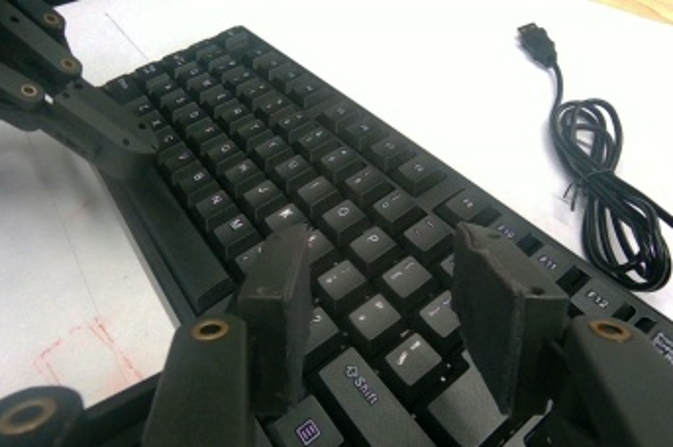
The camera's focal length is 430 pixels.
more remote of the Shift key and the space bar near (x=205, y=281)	the space bar
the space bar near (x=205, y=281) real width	16 mm
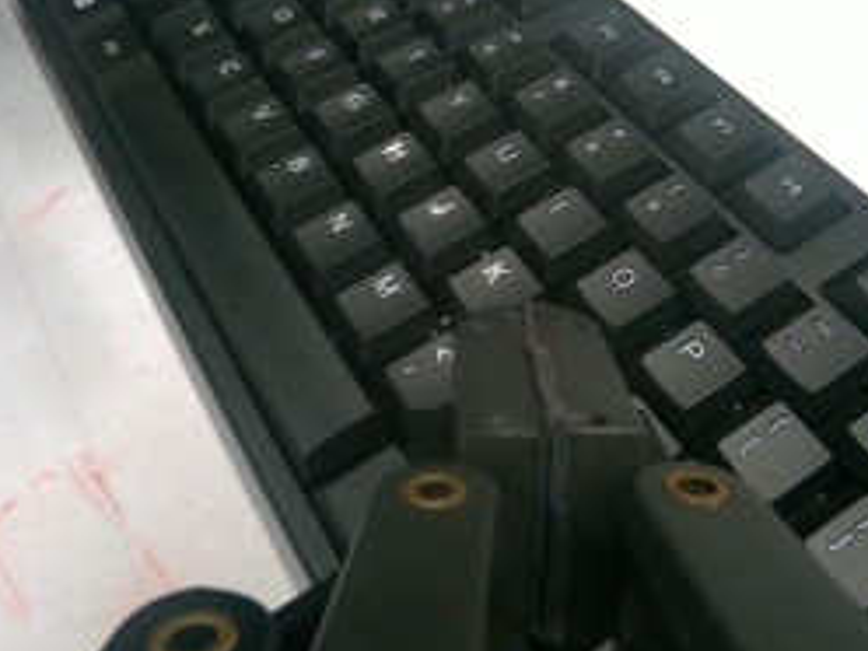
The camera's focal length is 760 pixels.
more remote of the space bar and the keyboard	the keyboard
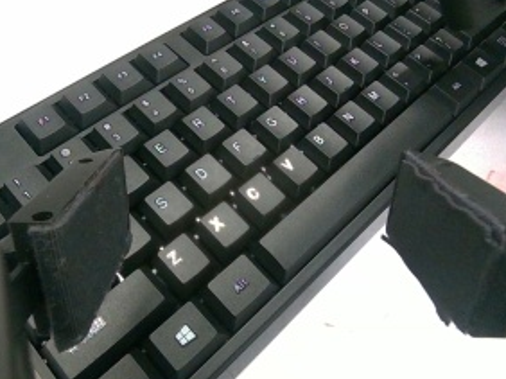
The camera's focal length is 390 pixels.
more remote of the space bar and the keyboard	the keyboard
